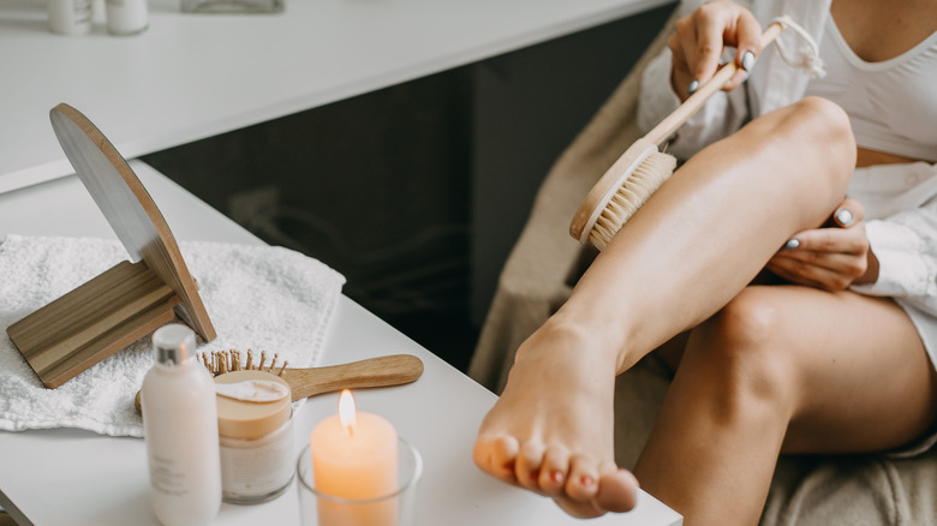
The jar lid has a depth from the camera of 104.3 centimeters.
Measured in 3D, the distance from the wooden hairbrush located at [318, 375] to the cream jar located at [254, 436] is 13.3 centimeters.
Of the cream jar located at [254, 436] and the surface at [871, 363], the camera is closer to the cream jar located at [254, 436].
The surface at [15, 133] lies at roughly 145.9 centimeters from the camera.
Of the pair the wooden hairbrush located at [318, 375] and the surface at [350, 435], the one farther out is the wooden hairbrush located at [318, 375].
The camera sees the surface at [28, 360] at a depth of 116.5 centimeters.
